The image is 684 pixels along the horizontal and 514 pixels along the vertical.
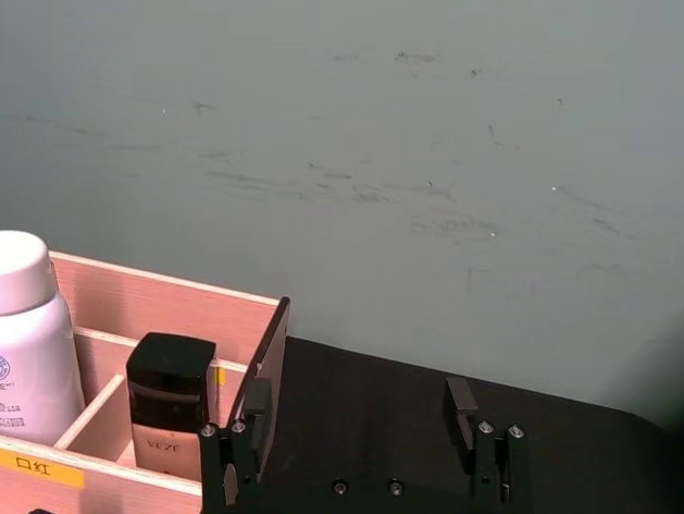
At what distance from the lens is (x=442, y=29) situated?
32.3cm

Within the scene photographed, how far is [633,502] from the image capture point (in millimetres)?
348

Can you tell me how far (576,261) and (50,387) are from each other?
0.409 meters

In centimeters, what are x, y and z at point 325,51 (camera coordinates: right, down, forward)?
(-1.3, -16.4, 34.1)

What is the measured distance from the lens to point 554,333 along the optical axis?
1.407ft

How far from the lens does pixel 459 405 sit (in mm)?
147

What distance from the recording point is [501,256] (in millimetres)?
400

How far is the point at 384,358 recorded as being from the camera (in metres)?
0.448

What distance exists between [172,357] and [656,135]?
1.257ft

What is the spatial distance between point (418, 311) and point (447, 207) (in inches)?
4.54

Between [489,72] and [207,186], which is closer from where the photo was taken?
[489,72]

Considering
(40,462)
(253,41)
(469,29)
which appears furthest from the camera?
(253,41)

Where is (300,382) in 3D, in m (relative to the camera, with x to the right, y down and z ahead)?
(-0.039, 0.118, 0.402)

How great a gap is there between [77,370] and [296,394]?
197mm

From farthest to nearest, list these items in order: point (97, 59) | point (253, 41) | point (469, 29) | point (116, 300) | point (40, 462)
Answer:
point (97, 59) → point (253, 41) → point (469, 29) → point (116, 300) → point (40, 462)

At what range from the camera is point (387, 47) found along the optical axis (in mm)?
333

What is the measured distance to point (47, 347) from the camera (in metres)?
0.202

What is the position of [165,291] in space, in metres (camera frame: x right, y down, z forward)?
(-0.117, 0.023, 0.284)

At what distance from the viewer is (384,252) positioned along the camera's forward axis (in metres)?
0.414

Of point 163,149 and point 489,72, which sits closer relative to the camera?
point 489,72

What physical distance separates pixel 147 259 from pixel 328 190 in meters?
0.216

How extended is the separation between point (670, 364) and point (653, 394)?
41 millimetres

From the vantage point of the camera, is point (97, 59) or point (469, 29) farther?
point (97, 59)
